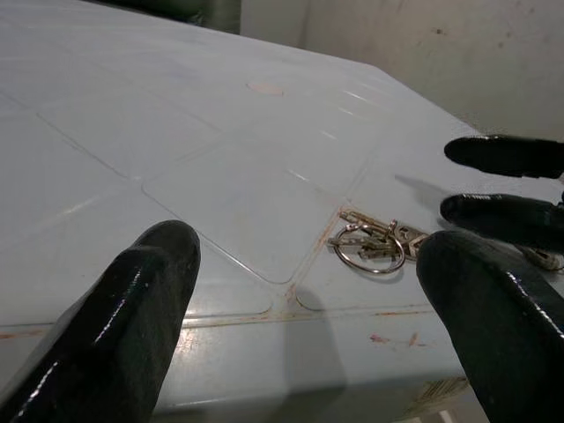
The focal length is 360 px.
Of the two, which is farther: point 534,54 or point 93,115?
point 534,54

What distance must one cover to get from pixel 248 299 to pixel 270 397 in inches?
1.73

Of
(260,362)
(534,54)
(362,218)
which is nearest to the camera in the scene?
(260,362)

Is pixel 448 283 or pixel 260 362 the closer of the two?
pixel 448 283

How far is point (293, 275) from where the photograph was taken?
0.585 ft

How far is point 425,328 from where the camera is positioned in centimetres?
16.7

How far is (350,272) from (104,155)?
171 millimetres

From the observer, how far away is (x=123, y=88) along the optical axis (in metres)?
0.339

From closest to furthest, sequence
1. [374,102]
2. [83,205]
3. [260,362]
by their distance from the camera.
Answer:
[260,362] → [83,205] → [374,102]

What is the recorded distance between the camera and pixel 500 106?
2.751 feet

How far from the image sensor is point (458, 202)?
0.233 metres

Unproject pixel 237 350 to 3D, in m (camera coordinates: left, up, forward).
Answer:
(0.019, -0.052, 0.133)

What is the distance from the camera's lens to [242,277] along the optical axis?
6.63 inches

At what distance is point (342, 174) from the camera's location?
0.296 metres

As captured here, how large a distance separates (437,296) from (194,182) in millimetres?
172

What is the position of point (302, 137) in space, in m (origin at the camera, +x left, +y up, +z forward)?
(-0.015, 0.070, 0.344)

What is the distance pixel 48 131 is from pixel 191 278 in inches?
8.16

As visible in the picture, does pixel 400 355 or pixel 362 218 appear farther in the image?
pixel 362 218

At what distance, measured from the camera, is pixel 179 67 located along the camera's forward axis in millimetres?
447

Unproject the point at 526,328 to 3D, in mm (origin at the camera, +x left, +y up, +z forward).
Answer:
(-42, -21, 63)

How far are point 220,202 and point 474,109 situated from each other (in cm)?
85.5

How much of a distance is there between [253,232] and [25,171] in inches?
5.12

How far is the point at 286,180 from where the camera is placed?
0.263 meters
